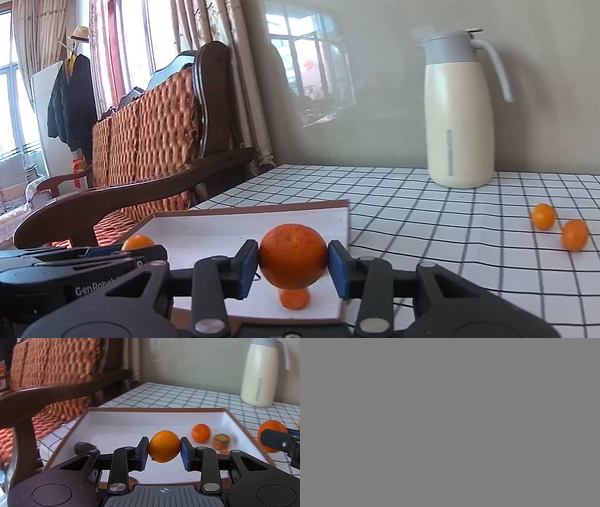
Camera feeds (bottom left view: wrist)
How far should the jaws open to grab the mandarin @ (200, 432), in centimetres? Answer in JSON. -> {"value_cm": 4.0}
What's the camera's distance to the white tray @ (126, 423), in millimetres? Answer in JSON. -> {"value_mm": 359}
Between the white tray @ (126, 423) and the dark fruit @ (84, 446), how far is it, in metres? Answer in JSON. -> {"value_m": 0.134}
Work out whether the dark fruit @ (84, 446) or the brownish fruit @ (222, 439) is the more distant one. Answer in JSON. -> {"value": "brownish fruit"}
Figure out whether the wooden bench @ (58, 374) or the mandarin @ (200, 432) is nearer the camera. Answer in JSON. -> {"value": "mandarin"}
